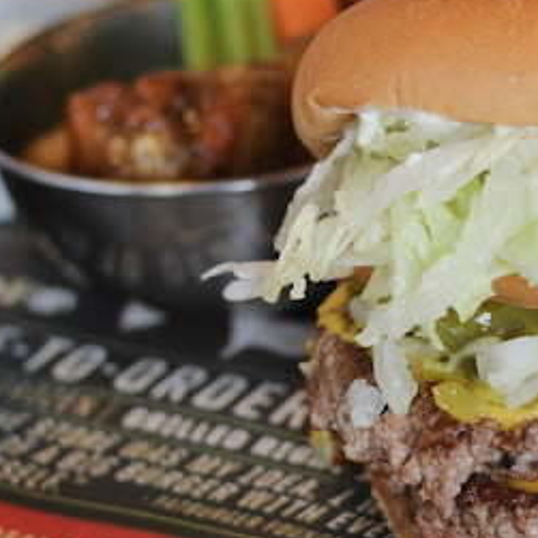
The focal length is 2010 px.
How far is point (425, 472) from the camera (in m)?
0.419
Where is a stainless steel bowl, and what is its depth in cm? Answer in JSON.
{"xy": [118, 211], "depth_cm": 51.2}
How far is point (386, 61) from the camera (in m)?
0.413
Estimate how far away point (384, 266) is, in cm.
43.7
